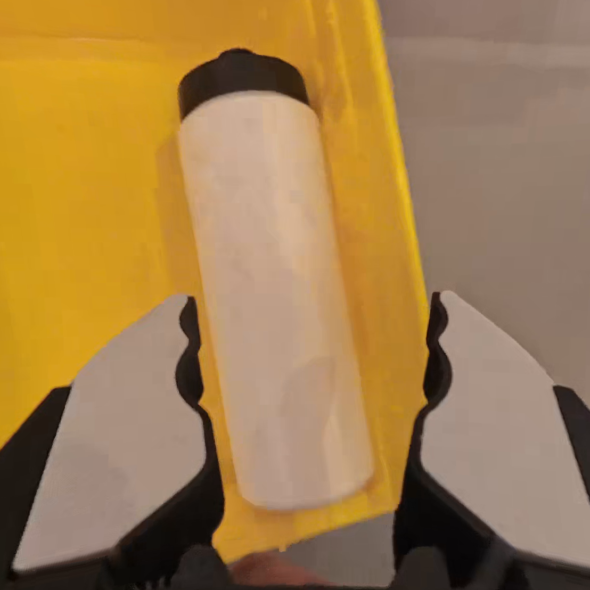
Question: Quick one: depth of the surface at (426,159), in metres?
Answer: 0.29 m

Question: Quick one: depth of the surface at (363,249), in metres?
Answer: 0.21 m

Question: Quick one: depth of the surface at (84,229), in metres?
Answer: 0.24 m

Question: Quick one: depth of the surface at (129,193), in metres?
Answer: 0.25 m

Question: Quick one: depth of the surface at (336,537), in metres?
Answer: 0.26 m

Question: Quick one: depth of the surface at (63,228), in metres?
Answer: 0.24 m

